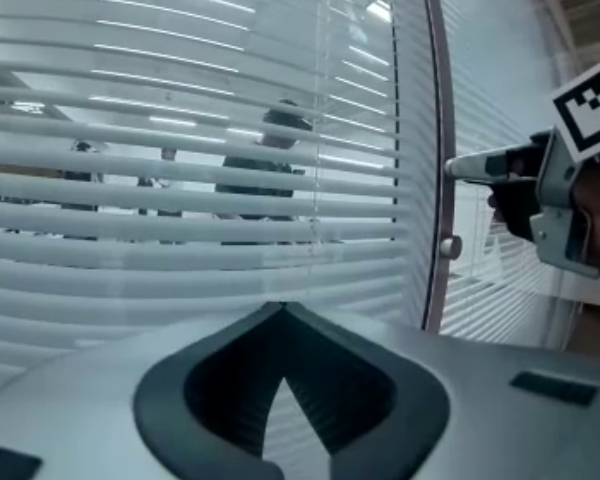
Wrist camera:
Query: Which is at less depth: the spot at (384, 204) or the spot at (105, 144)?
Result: the spot at (105, 144)
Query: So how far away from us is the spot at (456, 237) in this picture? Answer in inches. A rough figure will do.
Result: 12 inches
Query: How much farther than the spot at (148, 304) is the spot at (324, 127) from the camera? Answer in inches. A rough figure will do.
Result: 2 inches
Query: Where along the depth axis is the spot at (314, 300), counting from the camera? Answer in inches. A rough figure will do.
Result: 10 inches
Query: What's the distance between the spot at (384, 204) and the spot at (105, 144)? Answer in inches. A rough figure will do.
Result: 10 inches
